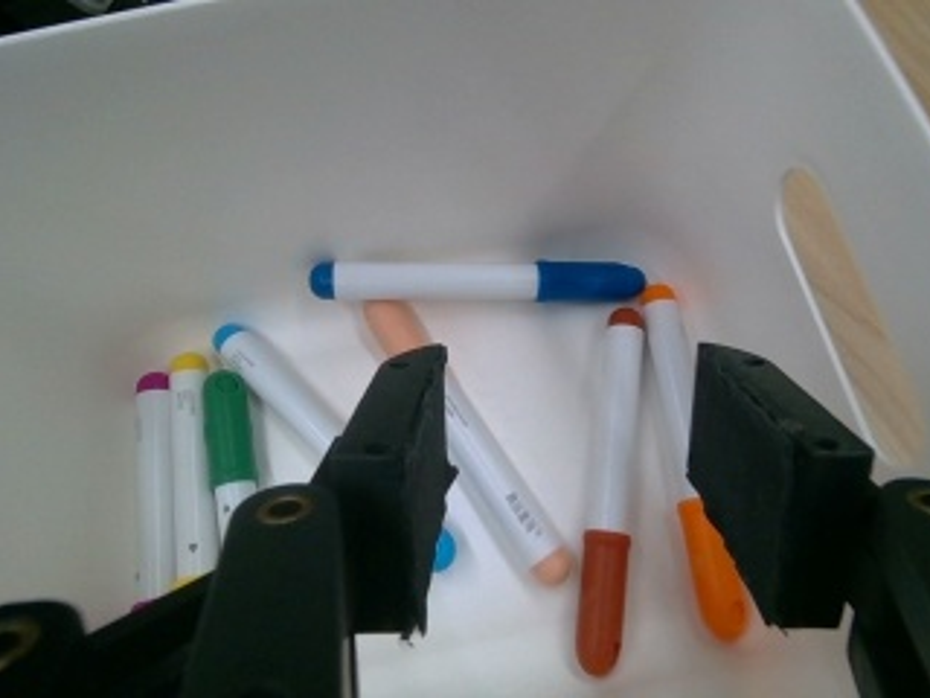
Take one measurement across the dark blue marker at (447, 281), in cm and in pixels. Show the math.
Real span ≈ 13.6 cm
Edge pixels: (309, 280), (646, 284)
Span in pixels = √((646 - 309)² + (284 - 280)²) = 337 px
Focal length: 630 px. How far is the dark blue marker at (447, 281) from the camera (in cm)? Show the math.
Distance = focal length × real span / span in pixels = 630 × 13.6 / 337 = 25.4 cm
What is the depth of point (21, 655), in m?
0.05
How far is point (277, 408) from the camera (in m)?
0.25
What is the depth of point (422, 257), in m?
0.26
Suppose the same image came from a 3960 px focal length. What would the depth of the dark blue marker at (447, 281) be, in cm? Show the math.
Distance = focal length × real span / span in pixels = 3960 × 13.6 / 337 = 159.8 cm
